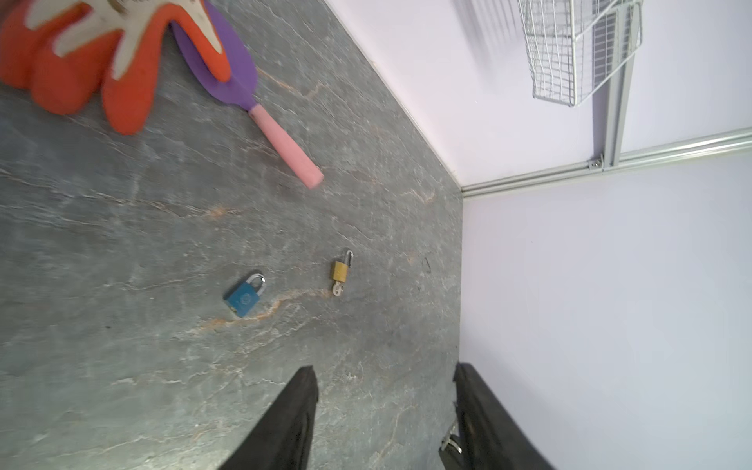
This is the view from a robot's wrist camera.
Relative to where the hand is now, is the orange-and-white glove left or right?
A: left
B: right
A
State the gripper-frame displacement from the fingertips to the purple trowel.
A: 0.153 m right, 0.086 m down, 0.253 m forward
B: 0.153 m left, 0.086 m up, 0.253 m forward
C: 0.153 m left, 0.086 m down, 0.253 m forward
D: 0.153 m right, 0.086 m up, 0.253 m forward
B
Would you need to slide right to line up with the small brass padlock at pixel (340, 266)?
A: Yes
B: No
B
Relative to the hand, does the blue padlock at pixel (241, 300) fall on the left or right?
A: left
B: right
A
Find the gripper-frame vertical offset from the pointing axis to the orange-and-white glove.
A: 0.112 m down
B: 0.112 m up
B
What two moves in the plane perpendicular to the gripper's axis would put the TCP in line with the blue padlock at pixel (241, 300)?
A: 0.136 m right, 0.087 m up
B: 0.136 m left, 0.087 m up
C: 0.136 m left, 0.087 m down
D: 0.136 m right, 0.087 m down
C
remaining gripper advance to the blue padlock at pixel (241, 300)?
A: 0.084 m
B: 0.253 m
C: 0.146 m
C
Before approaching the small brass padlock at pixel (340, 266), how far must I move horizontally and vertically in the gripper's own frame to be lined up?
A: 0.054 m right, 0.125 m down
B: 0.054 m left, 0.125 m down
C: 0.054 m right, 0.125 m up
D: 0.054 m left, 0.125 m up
B
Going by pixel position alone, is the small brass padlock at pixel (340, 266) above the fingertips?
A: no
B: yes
B
